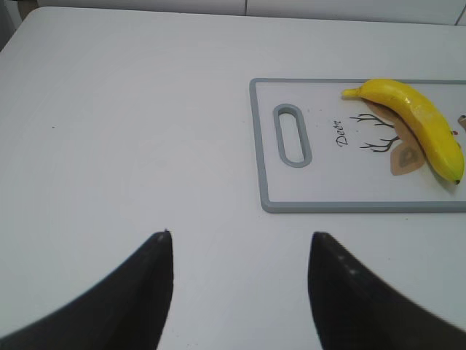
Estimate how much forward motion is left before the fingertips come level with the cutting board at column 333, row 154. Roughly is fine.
32 centimetres
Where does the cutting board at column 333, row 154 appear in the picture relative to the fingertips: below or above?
Above
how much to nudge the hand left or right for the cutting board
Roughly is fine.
Right 12 centimetres
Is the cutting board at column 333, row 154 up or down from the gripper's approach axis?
Down
